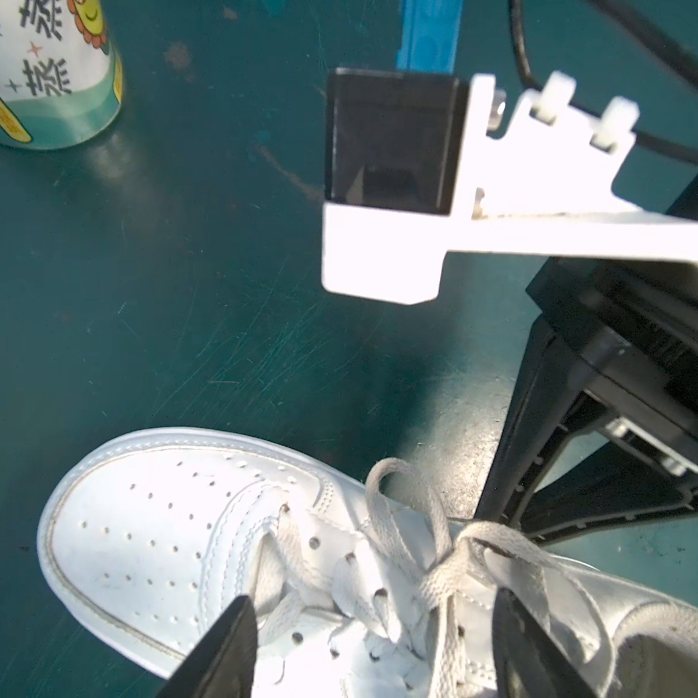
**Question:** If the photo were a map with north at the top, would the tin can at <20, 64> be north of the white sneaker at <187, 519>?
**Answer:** yes

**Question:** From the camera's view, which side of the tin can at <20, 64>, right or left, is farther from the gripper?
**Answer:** left

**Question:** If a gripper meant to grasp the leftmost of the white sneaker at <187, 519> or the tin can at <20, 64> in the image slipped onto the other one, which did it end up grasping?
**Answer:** the white sneaker

